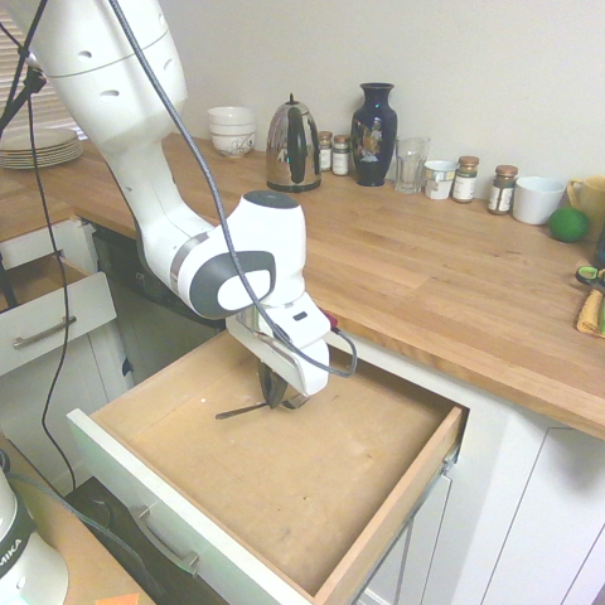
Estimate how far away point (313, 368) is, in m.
0.638
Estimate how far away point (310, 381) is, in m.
0.643
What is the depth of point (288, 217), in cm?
57.9
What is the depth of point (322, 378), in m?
0.656
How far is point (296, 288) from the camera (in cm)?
63.7
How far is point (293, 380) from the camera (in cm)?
67.4
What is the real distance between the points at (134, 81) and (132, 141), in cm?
5.6
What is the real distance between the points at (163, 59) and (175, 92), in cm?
2.8
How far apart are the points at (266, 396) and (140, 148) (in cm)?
44.4
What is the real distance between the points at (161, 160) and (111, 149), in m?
0.119
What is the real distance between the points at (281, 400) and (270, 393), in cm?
2.7
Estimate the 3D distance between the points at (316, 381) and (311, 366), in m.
0.028
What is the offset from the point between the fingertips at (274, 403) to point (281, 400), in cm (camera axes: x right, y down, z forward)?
1.2, -0.8, -0.9
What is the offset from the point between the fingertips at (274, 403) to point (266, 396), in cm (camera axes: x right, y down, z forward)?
-1.1, -1.4, -1.2
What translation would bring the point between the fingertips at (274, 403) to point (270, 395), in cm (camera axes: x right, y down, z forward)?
-0.5, -1.9, -2.4
